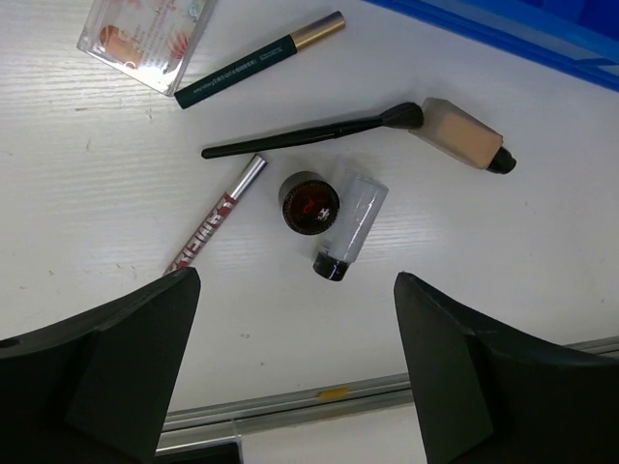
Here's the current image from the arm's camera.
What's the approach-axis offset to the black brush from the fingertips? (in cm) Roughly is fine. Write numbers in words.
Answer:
Eighteen centimetres
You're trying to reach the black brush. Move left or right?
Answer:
Right
